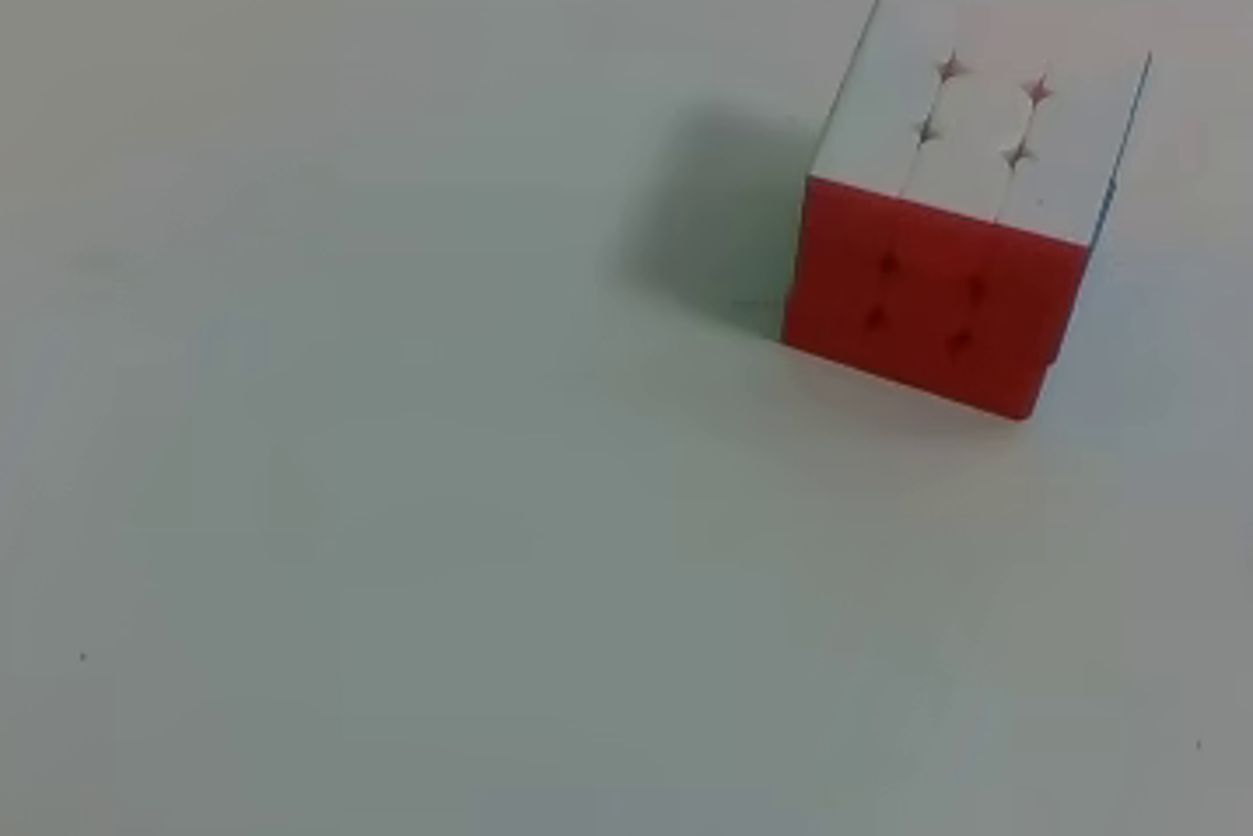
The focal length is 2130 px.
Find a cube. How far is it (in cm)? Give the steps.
Position in the image: (971, 148)
Edge pixels: (899, 378), (1015, 19)
Apparent span = sqrt((1015 - 899)**2 + (378 - 19)**2) = 377 px
Physical span ~ 7.5 cm
Depth = focal length * physical span / apparent span = 2130 * 7.5 / 377 = 42.4 cm
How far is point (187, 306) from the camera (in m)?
0.454
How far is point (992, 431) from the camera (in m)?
0.438
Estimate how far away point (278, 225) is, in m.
0.466
